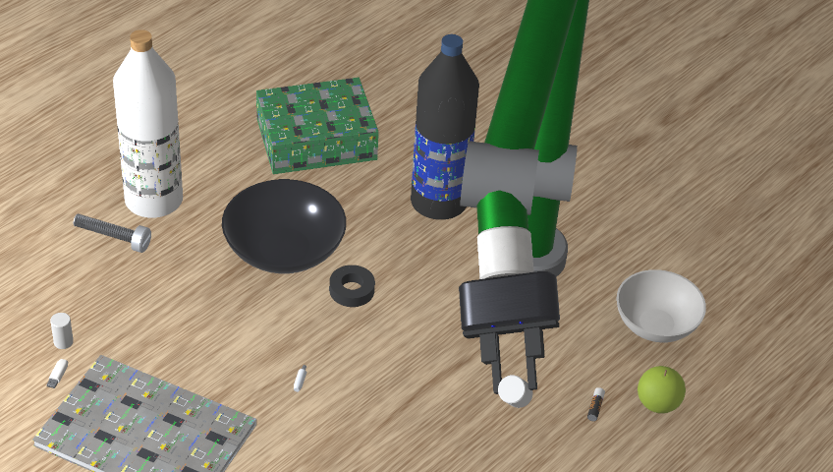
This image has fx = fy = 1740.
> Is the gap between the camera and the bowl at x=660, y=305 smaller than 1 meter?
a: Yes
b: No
b
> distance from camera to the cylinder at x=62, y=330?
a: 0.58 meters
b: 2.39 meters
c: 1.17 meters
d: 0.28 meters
b
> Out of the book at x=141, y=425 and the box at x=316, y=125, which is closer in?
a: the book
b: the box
a
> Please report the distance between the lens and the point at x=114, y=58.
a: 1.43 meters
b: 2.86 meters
b
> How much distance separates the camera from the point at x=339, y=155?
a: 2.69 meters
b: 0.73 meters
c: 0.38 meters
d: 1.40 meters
a
